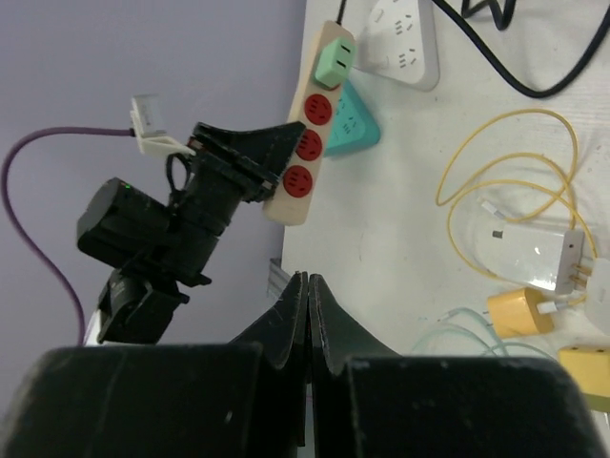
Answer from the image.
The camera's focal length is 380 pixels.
Next: the point at <57, 227> or the strip at <307, 143>, which is closer to the camera?

strip at <307, 143>

Next: the point at <408, 288> or the point at <474, 125>, which is closer to the camera?

point at <474, 125>

Next: the point at <0, 145> or the point at <570, 358>, which is closer to the camera?

point at <570, 358>

What distance separates the point at <408, 288> from the strip at <307, 143> in mm? Digits only.

231

How far does the point at <493, 150> lie from the point of view of this shot in mm? Digits only.

383

Is the point at <542, 214> at less than 100 mm from the camera?

nope

What distance is there between the point at <474, 125> and the point at <57, 227> in mm? Digits only.

658

